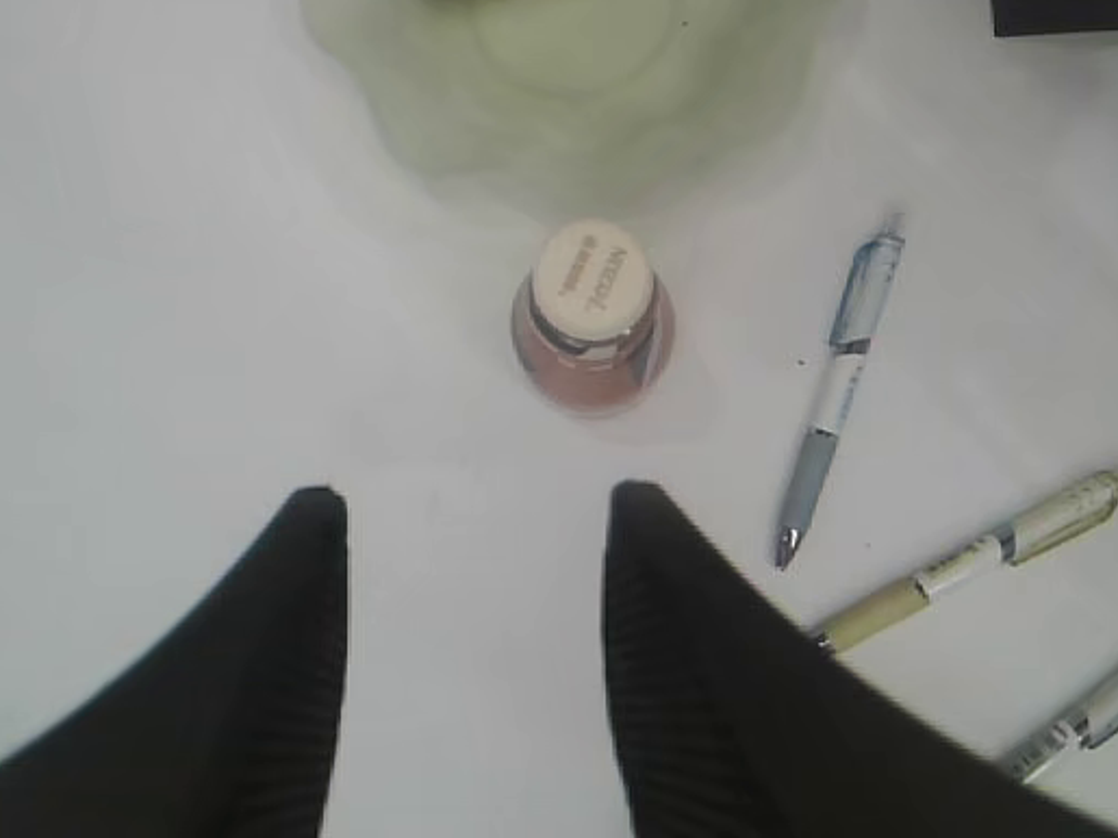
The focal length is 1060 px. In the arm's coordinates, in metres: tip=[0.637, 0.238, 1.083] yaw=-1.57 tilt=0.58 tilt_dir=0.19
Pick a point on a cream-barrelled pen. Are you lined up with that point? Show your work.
Cream-barrelled pen: pixel (1088, 502)
Going straight down, the gripper lands at: (555, 519)
Gap right in the picture ≈ 0.197 m
Gap up in the picture ≈ 0.010 m
Picture right, in the arm's axes = (cos(yaw), sin(yaw)) = (cos(-1.57), sin(-1.57)) = (0.001, -1.000)
Picture up, in the arm's axes = (-sin(yaw), cos(yaw)) = (1.000, 0.001)
Move = gap right * picture right + gap up * picture up = 0.197 * (0.001, -1.000) + 0.010 * (1.000, 0.001) = (0.010, -0.197) m
Goal = tip + move = (0.637, 0.238) + (0.010, -0.197) = (0.647, 0.041) m
Length of the move = sqrt(0.010^2 + (-0.197)^2) = 0.197 m
Lined up (within 0.02 m)? 0.197 >= 0.02, so no
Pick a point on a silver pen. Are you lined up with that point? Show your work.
Silver pen: pixel (875, 261)
Going straight down, the gripper lands at: (555, 519)
Gap right in the picture ≈ 0.127 m
Gap up in the picture ≈ 0.102 m
Picture right, in the arm's axes = (cos(yaw), sin(yaw)) = (cos(-1.57), sin(-1.57)) = (0.001, -1.000)
Picture up, in the arm's axes = (-sin(yaw), cos(yaw)) = (1.000, 0.001)
Move = gap right * picture right + gap up * picture up = 0.127 * (0.001, -1.000) + 0.102 * (1.000, 0.001) = (0.102, -0.127) m
Goal = tip + move = (0.637, 0.238) + (0.102, -0.127) = (0.739, 0.111) m
Length of the move = sqrt(0.102^2 + (-0.127)^2) = 0.163 m
Lined up (within 0.02 m)? 0.163 >= 0.02, so no
